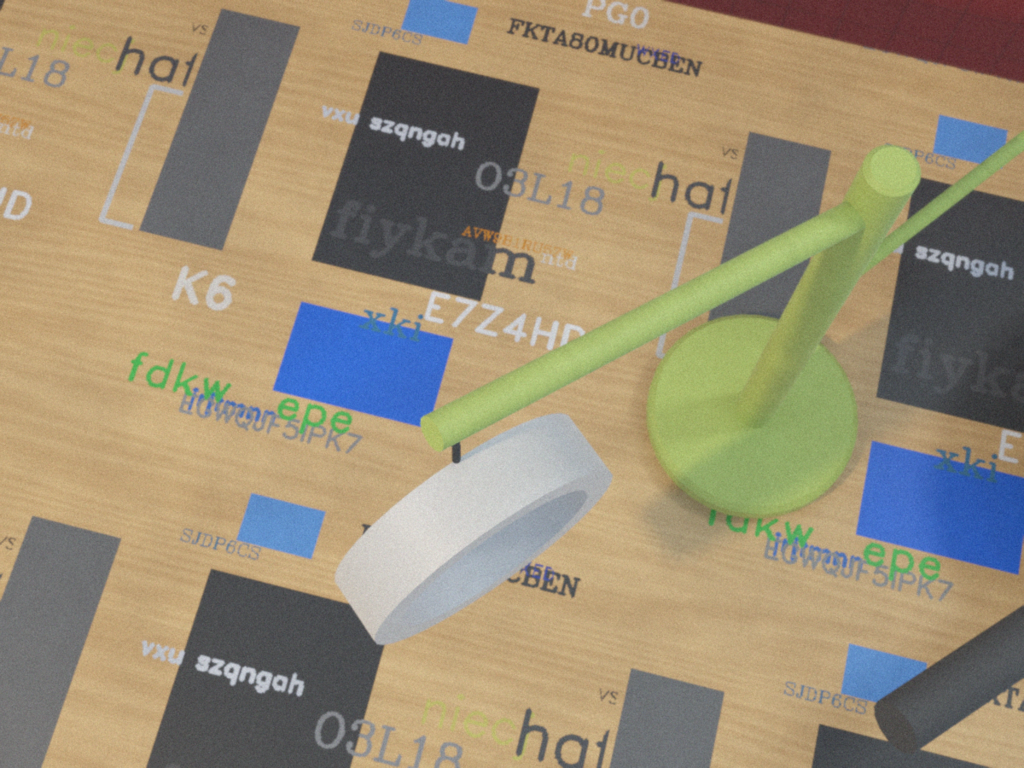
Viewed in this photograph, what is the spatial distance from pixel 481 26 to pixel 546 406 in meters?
0.217

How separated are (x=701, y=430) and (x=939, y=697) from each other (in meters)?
0.201

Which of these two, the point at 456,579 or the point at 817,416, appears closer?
the point at 456,579

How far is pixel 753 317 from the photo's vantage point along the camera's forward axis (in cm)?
71.9

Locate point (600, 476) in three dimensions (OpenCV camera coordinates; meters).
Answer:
(0.029, 0.031, 0.486)

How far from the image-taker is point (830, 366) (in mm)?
711

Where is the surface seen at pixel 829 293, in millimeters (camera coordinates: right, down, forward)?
(118, -34, 547)

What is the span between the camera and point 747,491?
0.688 meters

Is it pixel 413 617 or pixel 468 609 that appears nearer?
pixel 413 617

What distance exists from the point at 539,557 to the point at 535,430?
0.230 meters

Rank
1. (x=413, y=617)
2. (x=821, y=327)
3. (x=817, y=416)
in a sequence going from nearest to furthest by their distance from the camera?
(x=413, y=617)
(x=821, y=327)
(x=817, y=416)

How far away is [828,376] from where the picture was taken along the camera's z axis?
70.9 centimetres

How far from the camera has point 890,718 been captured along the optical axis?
53.4 centimetres

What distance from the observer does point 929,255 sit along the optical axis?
0.748m

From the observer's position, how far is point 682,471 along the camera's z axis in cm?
69.1

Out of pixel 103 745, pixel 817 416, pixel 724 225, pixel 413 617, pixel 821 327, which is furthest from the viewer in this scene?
pixel 724 225

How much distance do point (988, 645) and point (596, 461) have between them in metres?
0.177

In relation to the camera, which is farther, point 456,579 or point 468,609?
point 468,609

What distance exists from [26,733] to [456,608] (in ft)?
0.807

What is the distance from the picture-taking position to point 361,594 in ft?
1.541

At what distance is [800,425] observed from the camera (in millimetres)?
700

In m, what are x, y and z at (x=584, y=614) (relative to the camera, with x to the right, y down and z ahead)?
(0.034, 0.107, 0.680)

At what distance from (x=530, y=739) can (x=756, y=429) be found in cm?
17.9
